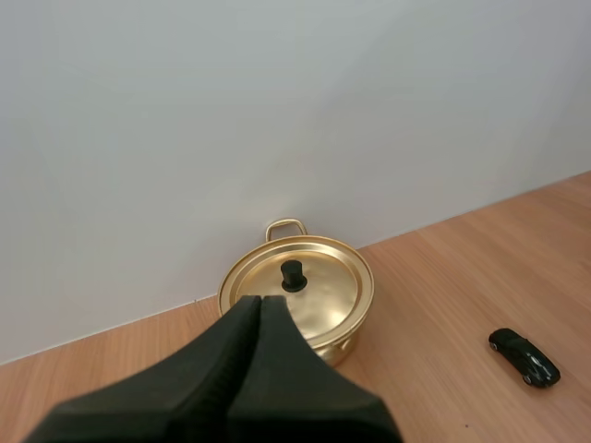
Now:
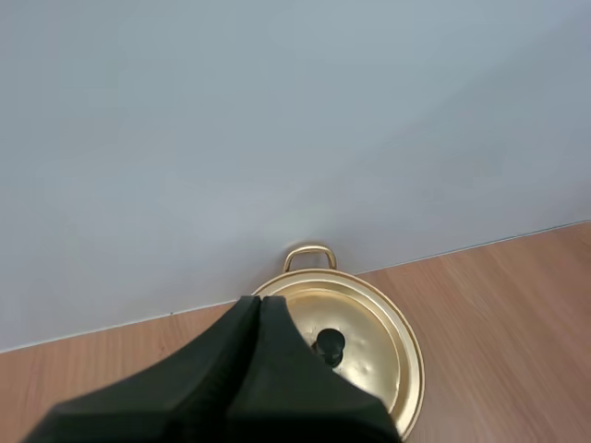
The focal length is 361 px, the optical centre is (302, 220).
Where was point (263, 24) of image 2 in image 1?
[193, 55]
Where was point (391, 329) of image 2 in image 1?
[354, 265]
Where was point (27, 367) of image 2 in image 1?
[91, 347]
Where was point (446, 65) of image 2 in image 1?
[323, 59]
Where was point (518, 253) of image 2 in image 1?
[493, 216]
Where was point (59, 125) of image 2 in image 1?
[95, 135]
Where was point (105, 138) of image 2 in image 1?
[121, 141]
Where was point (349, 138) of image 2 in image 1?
[278, 122]
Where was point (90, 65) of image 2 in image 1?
[106, 95]
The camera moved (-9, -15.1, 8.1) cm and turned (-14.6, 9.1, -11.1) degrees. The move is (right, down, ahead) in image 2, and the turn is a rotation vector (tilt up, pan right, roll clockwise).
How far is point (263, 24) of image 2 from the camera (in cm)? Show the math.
Match in image 1: (193, 55)
Lens distortion: small
Corrected for the turn = (193, 55) rotated by (14.6, -9.1, 11.1) degrees = (153, -121)
Disparity in y = -121 - 24 = -145 px
Pixels from centre = -121 - 220 = -341 px
Depth = (focal length * move down - pixels from centre * move ahead) / disparity = (361 * (-15.1) - (-341) * 8.1) / (-145) = (-5451.1 - (-2762.1)) / (-145) = -2689 / (-145) = 18.5 cm
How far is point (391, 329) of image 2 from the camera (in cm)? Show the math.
Match in image 1: (354, 265)
Lens distortion: small
Corrected for the turn = (354, 265) rotated by (14.6, -9.1, 11.1) degrees = (296, 176)
Disparity in y = 176 - 329 = -153 px
Pixels from centre = 176 - 220 = -44 px
Depth = (focal length * move down - pixels from centre * move ahead) / disparity = (361 * (-15.1) - (-44) * 8.1) / (-153) = (-5451.1 - (-356.4)) / (-153) = -5094.7 / (-153) = 33.3 cm
